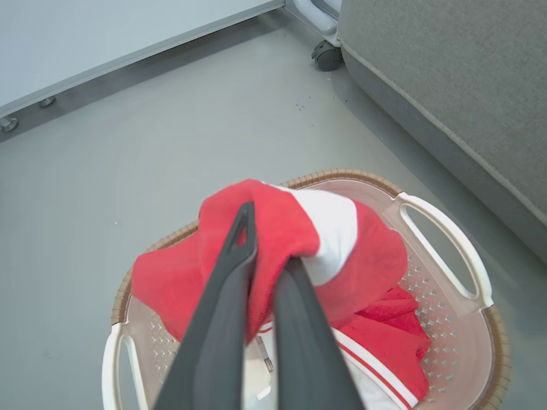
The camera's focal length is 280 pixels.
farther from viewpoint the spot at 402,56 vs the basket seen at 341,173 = The spot at 402,56.
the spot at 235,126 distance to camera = 52.7 cm.
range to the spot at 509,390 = 33.5 cm.
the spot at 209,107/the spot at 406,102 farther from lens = The spot at 209,107.
